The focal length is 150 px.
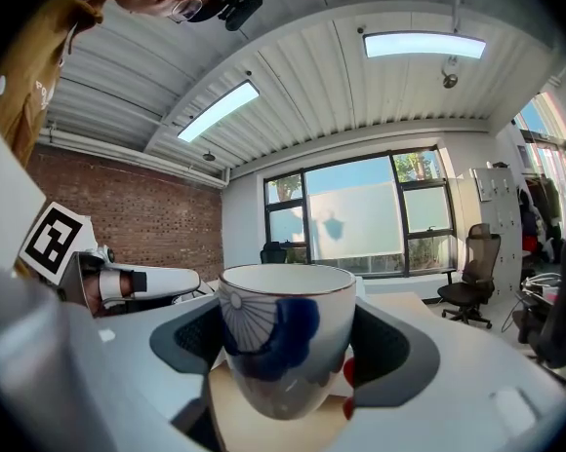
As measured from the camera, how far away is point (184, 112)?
1.489 m

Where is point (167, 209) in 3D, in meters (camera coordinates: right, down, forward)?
(-2.133, -0.305, 2.344)

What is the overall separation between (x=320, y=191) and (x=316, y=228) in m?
0.706

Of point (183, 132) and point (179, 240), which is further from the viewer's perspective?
point (179, 240)

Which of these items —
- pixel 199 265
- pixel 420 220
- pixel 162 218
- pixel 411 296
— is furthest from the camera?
pixel 199 265

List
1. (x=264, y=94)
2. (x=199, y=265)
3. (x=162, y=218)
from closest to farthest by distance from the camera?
(x=264, y=94) < (x=162, y=218) < (x=199, y=265)

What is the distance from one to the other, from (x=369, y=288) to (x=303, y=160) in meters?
2.475

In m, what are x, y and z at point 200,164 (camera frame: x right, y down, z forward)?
(-1.774, -1.331, 2.835)

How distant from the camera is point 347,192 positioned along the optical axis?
2443mm

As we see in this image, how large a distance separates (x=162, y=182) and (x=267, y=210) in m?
2.166

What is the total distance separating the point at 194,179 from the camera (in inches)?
108.34

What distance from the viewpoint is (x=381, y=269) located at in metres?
2.102

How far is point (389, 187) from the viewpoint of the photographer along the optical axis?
2.101 metres

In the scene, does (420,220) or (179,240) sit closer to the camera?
(420,220)

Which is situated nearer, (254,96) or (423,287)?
(254,96)

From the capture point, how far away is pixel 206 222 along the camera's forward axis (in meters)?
3.072

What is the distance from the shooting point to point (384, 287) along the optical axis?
185.7 cm

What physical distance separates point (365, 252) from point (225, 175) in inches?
128.53

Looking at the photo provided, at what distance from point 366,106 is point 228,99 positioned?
5.769 feet

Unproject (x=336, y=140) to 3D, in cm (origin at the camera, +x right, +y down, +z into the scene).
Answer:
(87.0, -142.7, 217.3)

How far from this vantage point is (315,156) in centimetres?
245.9

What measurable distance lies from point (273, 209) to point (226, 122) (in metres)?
1.866

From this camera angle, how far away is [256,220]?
2.990 meters
